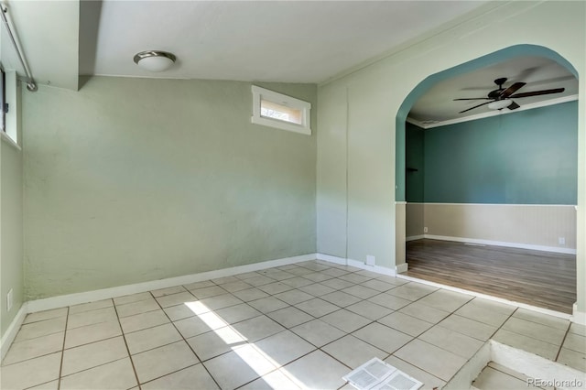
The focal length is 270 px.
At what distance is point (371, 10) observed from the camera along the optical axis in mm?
2457

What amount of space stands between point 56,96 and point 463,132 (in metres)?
7.50

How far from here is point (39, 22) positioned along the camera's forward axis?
162 centimetres

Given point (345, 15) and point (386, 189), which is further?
point (386, 189)

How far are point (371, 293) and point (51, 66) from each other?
365cm

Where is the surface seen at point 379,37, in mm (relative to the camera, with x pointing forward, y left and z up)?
(3029, -984, 1796)

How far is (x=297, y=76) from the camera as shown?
13.0 feet

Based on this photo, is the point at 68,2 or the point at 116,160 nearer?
the point at 68,2

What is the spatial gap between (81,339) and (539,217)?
735 cm

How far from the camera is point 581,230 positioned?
7.19ft

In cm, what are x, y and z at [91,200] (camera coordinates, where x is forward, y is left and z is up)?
(273, 207, -6)

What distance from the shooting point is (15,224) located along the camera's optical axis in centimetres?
217

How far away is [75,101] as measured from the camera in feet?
8.72

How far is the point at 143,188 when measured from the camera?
2996 millimetres

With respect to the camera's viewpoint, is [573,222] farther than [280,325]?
Yes

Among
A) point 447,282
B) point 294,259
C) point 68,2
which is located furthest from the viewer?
point 294,259

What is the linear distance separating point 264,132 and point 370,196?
1.82 meters

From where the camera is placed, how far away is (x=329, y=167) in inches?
174

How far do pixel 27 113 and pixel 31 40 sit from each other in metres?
0.98

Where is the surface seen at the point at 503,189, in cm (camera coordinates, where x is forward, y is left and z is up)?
(582, -459, 13)

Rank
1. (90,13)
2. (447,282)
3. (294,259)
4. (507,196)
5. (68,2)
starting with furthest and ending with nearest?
(507,196) → (294,259) → (447,282) → (90,13) → (68,2)

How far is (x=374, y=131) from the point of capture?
3.78 meters

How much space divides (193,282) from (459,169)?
6.44 meters
